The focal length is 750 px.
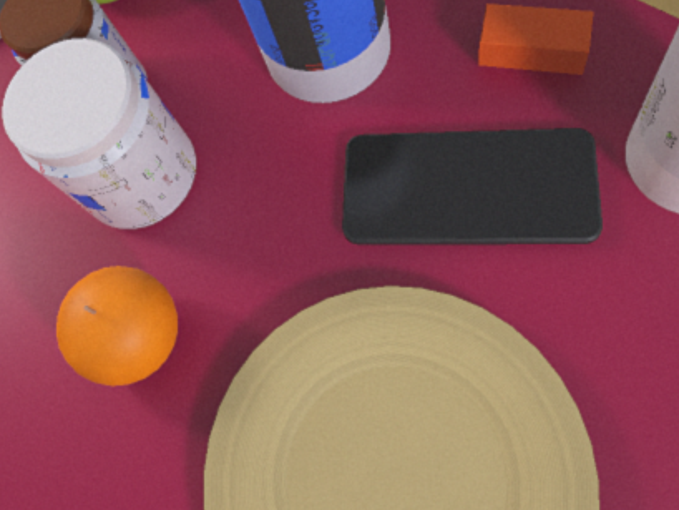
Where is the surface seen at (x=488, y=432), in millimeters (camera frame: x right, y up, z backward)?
(81, -96, -417)

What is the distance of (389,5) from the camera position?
0.52 m

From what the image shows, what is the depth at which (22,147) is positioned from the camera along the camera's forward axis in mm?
395

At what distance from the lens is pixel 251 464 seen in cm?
42.4

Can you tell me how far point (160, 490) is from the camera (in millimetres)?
437

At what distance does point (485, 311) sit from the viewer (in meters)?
0.43

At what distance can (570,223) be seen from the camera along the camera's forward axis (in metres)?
0.44

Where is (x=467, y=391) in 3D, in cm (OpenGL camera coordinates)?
(7.1, -7.5, -42.5)

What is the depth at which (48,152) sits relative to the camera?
1.283ft

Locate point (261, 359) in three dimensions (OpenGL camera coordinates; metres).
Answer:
(-0.046, -0.060, -0.438)

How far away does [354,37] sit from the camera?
0.44 m

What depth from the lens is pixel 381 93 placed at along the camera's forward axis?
496 mm
